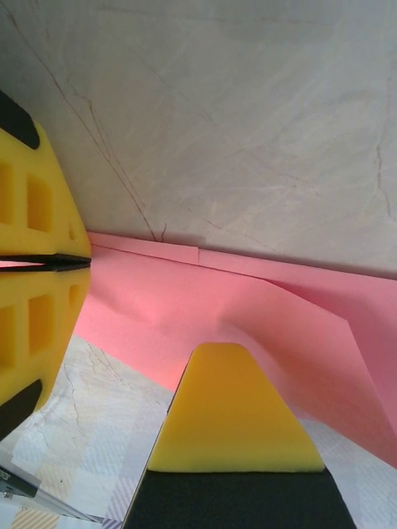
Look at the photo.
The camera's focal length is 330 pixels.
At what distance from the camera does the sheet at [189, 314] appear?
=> 10.4 centimetres
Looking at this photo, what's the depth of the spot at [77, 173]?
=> 7.6 centimetres
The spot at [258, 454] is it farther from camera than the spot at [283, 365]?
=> no
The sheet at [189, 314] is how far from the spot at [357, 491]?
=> 19.0 centimetres
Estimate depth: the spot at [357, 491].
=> 20.0 centimetres
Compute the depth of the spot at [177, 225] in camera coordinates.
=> 8.2 centimetres
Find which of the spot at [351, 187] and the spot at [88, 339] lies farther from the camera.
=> the spot at [88, 339]
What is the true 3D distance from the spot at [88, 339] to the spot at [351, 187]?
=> 10.6 centimetres
